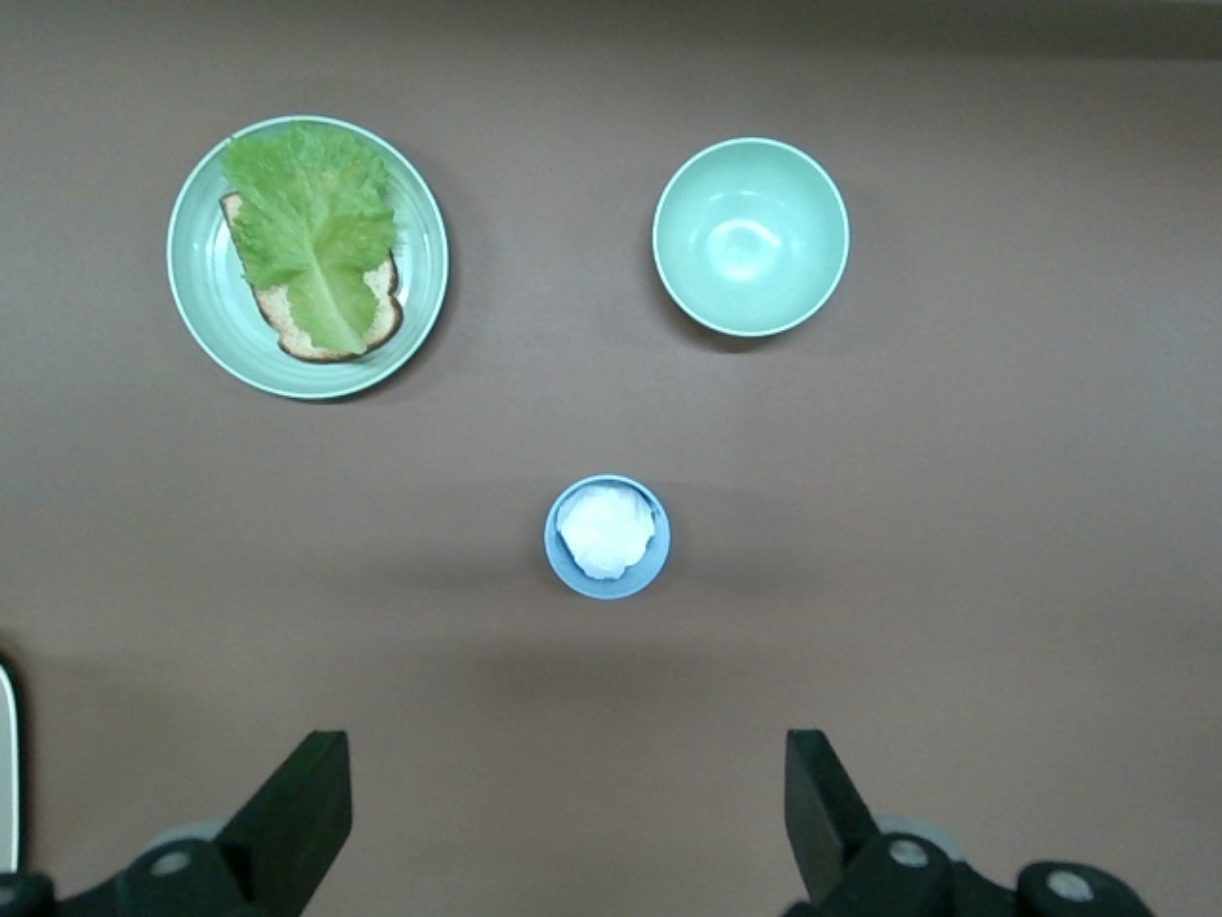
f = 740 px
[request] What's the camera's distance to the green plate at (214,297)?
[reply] 0.536m
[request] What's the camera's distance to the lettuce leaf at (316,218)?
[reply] 0.512m
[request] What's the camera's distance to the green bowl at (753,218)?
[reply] 0.542m
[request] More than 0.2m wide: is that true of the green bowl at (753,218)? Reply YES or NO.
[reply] NO
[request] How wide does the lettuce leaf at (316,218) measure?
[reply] 0.110m
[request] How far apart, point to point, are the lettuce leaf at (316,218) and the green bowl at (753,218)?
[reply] 0.311m
